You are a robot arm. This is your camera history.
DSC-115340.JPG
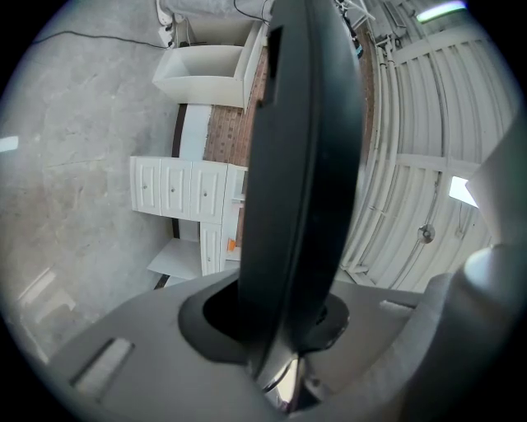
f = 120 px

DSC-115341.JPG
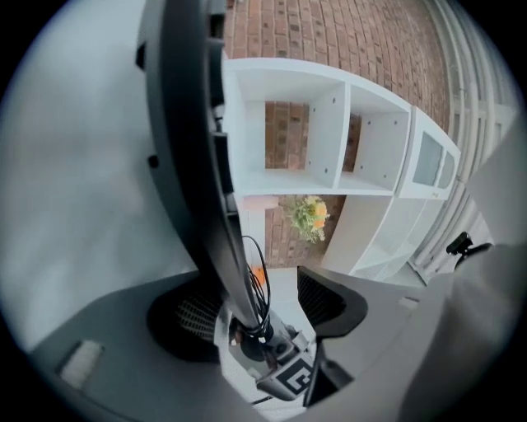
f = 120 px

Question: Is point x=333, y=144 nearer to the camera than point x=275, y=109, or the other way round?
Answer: point x=333, y=144

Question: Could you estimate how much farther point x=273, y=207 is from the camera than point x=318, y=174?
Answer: 4.7 inches

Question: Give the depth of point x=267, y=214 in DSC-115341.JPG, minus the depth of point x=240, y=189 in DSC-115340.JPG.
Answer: -23.4 inches

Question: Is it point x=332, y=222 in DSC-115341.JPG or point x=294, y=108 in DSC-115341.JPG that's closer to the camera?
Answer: point x=294, y=108 in DSC-115341.JPG

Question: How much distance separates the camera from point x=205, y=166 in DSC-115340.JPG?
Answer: 26.9 inches

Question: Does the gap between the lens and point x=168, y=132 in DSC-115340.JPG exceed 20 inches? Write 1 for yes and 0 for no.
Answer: 1

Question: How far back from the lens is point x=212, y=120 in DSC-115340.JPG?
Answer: 44.0 inches

